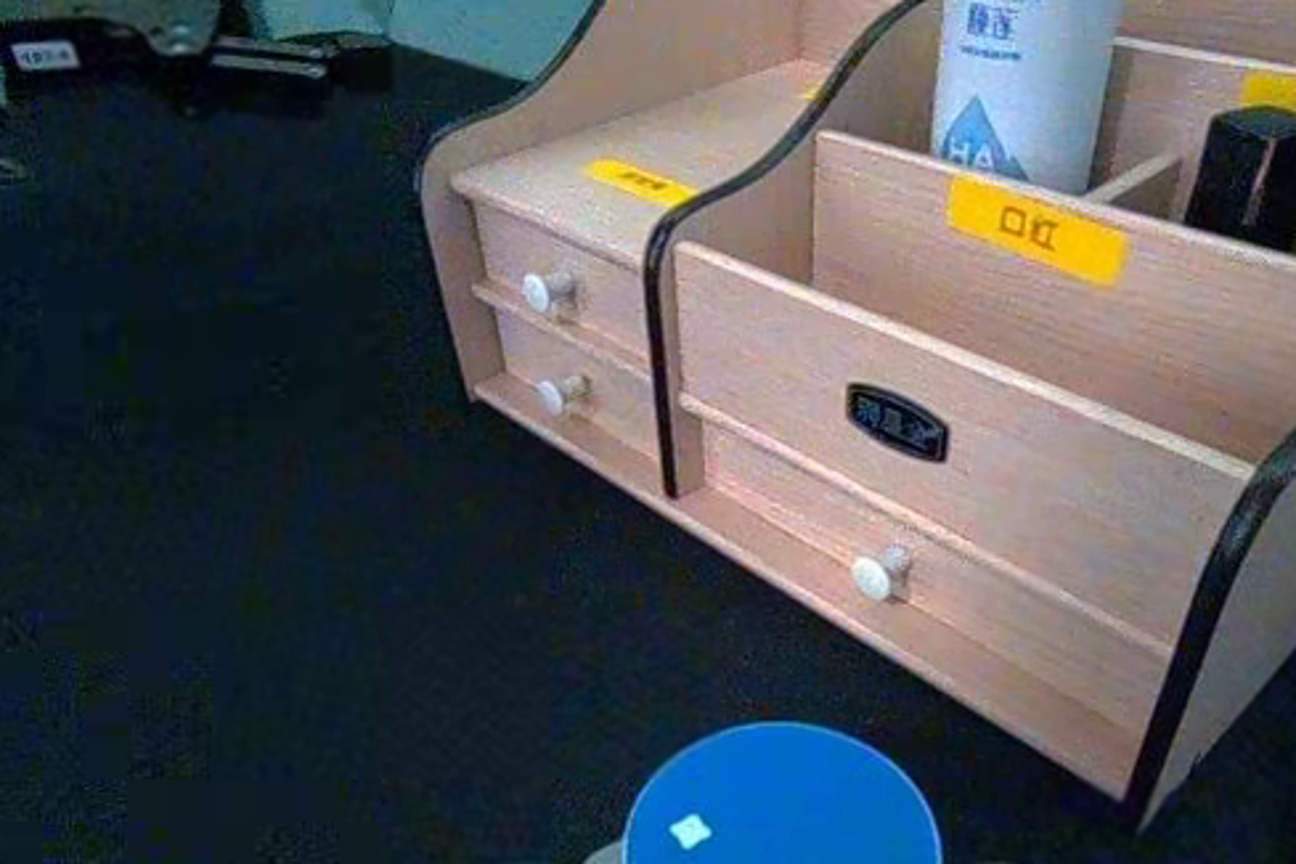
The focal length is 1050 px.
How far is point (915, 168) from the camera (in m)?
0.277
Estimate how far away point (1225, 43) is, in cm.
30.8
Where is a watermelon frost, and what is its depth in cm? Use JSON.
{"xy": [780, 860], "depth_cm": 17.9}
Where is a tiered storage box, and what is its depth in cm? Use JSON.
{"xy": [987, 438], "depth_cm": 22.9}
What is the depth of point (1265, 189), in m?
0.237
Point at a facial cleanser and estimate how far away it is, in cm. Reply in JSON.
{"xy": [1026, 41], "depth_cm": 25.4}
